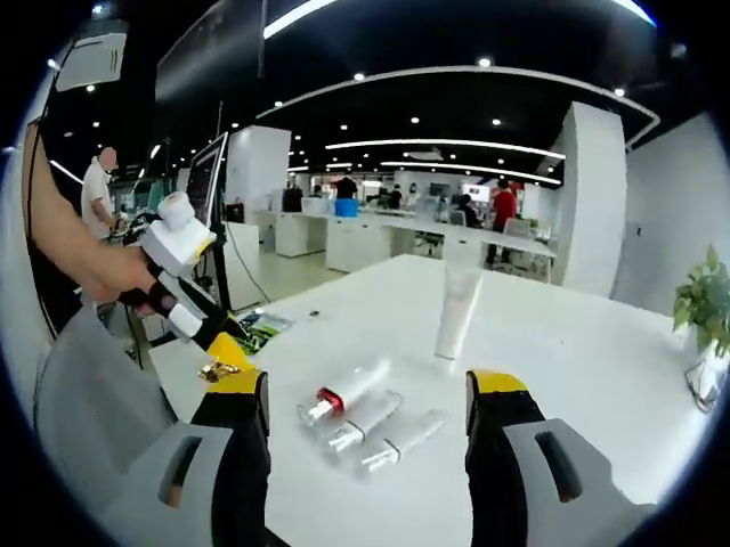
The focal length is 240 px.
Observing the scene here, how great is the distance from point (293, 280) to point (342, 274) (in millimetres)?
680

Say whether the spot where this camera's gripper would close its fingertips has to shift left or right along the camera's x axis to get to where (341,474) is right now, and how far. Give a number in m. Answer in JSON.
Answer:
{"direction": "left", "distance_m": 0.038}

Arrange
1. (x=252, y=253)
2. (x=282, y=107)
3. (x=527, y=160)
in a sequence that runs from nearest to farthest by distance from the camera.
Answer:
(x=252, y=253), (x=282, y=107), (x=527, y=160)

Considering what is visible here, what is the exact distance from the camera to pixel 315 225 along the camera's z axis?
389.3cm

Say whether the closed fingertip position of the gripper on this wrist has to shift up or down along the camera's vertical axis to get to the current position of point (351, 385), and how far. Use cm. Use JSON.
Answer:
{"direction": "down", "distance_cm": 9.7}

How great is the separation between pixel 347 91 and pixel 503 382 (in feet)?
13.355

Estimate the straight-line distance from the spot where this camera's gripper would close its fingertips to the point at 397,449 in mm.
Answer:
155

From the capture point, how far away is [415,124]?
410.1cm

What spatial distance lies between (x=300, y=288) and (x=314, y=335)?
2.225 m

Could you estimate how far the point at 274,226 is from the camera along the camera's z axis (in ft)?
13.425

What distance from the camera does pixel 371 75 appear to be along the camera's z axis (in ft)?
7.751

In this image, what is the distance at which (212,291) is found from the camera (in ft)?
6.038

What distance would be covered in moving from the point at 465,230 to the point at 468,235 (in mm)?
364

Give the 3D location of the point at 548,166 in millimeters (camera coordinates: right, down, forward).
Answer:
(4470, -2523, 4315)

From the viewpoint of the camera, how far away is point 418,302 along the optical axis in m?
0.652

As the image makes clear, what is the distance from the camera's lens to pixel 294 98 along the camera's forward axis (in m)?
3.096

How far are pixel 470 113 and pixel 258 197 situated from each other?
13.694 ft

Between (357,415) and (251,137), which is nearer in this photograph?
(357,415)

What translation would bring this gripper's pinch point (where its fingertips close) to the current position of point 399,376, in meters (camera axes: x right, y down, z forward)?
(0.041, 0.119, 0.232)

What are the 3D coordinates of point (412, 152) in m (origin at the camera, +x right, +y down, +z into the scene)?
(1.077, -2.782, 5.198)

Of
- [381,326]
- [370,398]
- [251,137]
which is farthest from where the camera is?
[251,137]

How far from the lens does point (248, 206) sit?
413.5 cm

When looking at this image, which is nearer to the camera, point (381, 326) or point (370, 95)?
point (381, 326)

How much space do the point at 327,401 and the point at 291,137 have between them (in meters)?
5.880

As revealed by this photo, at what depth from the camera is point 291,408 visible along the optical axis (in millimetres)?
275

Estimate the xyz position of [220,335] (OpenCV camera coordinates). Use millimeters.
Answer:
(-148, 67, 205)

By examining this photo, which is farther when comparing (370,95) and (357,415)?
(370,95)
